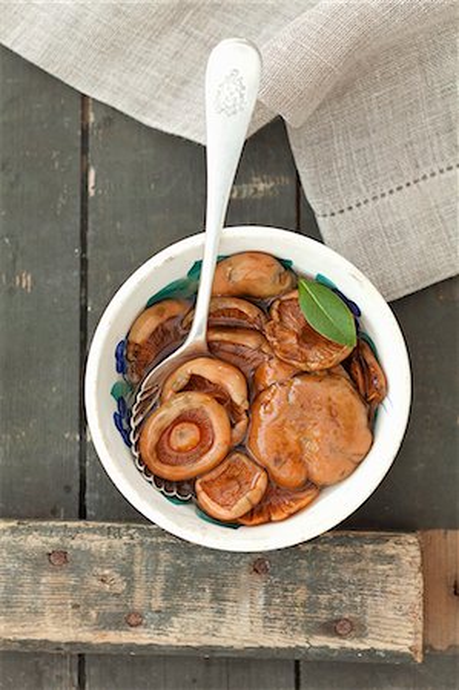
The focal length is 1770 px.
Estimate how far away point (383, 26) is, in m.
0.892
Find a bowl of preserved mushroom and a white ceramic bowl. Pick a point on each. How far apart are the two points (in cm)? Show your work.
Bowl of preserved mushroom: at (252, 391), depth ≈ 86.9 cm
White ceramic bowl: at (329, 496), depth ≈ 86.1 cm
Offset in the image plane ≈ 6.3 cm
Depth offset = 86.9 - 86.1 = 0.8 cm
Total distance = √(offset in the image plane² + depth offset²) = √(6.3² + 0.8²) = 6.4 cm
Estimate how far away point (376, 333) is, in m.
0.858
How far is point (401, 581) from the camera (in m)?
0.907
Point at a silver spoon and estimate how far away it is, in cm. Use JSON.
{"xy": [220, 180], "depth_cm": 83.2}
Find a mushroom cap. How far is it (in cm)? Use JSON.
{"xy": [309, 430], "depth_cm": 85.2}
